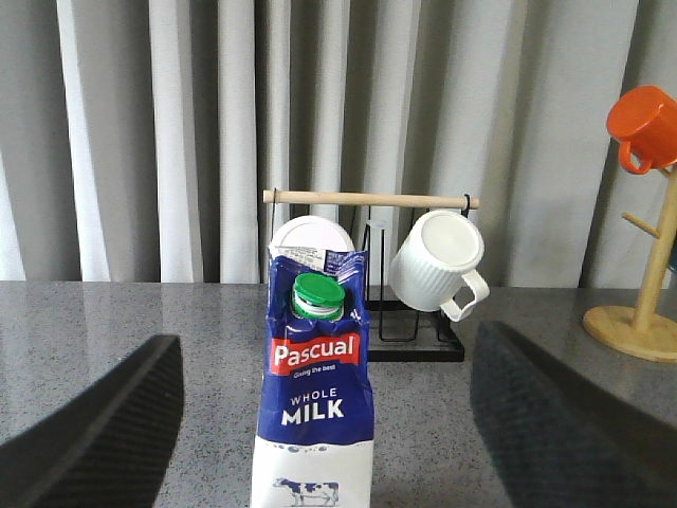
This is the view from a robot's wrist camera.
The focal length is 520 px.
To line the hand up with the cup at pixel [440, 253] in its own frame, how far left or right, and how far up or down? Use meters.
right by 0.110 and down by 0.134
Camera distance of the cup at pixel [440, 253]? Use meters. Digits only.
0.531
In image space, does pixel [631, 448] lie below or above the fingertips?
below
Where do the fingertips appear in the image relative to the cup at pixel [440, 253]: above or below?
below
